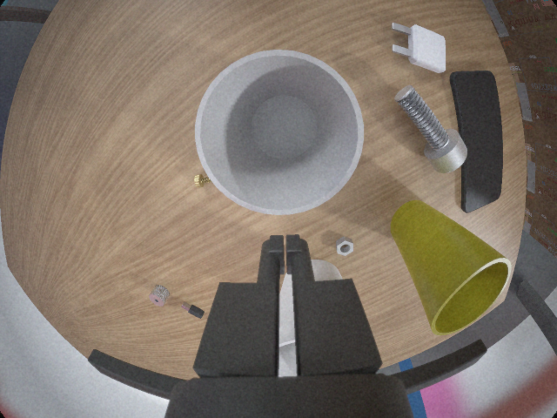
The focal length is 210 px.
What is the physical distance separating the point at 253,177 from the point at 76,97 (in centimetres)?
25.9

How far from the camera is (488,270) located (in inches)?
4.00

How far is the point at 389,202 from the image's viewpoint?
0.184m

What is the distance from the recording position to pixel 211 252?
223 millimetres

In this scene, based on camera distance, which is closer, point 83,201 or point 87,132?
point 87,132

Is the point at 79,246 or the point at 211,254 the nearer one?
the point at 211,254

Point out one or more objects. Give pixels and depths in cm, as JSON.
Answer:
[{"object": "bolt", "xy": [201, 180], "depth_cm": 18.0}, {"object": "nut", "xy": [345, 249], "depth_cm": 20.5}, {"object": "cup", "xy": [279, 131], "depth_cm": 16.2}, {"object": "plug", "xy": [422, 47], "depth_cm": 11.0}, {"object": "phone", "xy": [479, 137], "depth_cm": 13.8}]

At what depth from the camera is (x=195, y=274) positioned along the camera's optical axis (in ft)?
0.786

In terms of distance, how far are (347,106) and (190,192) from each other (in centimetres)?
16.0

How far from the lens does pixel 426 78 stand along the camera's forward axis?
13.2cm

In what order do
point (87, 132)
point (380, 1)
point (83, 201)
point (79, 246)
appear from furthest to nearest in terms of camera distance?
point (79, 246) > point (83, 201) > point (87, 132) > point (380, 1)

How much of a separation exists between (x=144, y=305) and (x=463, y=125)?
1.604ft

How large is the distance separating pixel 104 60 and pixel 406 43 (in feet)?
0.984

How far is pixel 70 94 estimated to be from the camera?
0.487 ft

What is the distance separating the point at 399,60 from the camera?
13.0 centimetres

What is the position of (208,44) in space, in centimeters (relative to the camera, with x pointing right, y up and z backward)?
(-5.9, 13.8, -13.6)

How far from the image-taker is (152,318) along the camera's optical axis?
302 mm

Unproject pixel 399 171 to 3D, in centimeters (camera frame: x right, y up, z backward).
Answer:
(11.0, 3.4, -17.1)
